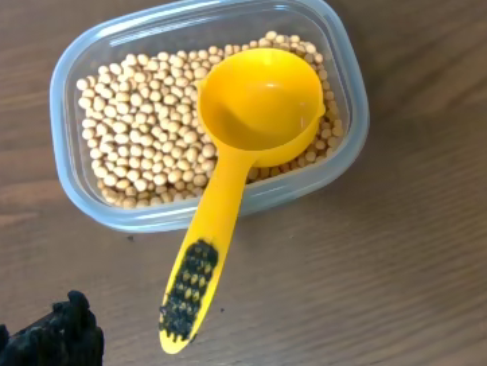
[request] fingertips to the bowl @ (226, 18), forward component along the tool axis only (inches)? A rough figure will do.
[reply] About 7 inches.
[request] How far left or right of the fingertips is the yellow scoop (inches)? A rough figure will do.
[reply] 1 inch to the left.
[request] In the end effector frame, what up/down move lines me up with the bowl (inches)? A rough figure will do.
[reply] 2 inches up.
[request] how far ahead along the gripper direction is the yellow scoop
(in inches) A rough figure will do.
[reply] About 6 inches.
